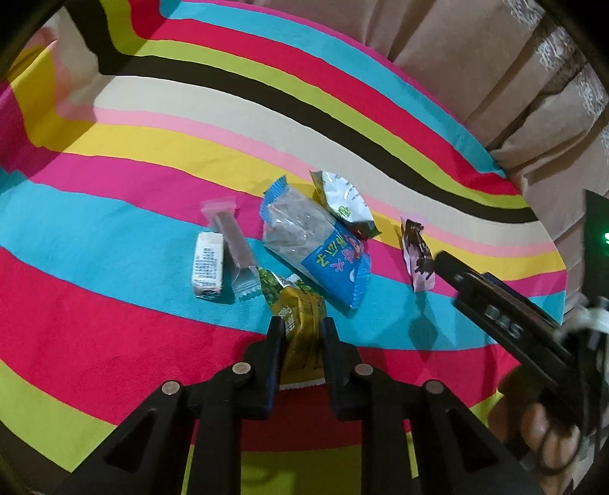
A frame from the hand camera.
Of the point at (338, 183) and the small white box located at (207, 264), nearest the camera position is the small white box located at (207, 264).
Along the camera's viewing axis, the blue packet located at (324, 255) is 0.138 meters out.
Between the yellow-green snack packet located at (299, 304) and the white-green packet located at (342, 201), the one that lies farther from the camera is the white-green packet.
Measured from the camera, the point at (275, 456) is 0.091 meters away.
